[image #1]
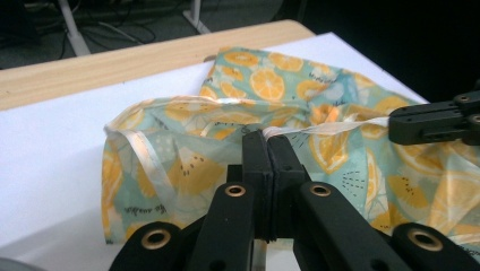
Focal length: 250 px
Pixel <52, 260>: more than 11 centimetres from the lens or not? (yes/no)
Yes
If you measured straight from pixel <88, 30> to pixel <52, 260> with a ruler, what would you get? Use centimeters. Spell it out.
One hundred sixty-one centimetres
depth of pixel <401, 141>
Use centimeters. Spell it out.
Eighteen centimetres
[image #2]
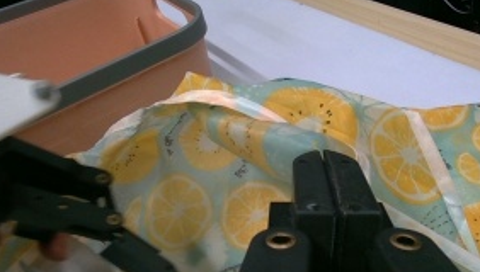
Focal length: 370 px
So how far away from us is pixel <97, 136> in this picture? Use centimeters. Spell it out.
Twenty-nine centimetres
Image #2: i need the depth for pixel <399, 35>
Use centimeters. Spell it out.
Forty-two centimetres
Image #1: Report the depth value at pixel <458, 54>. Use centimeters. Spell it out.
Sixty-nine centimetres
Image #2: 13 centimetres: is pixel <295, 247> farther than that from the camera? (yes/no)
No
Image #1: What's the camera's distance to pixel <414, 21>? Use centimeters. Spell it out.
Seventy-eight centimetres
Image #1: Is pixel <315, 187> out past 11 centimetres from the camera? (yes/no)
No
